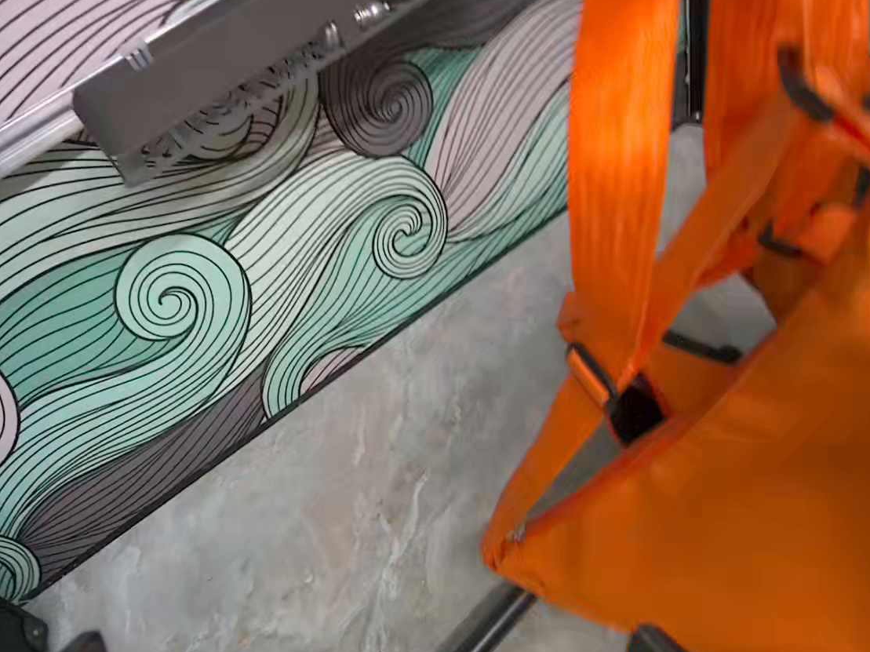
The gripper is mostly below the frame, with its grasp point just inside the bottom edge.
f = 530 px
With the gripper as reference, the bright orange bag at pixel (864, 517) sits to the right.
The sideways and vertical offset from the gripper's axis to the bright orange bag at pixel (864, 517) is 20.4 cm to the right and 6.8 cm down.
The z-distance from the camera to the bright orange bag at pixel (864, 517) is 21.5 cm.
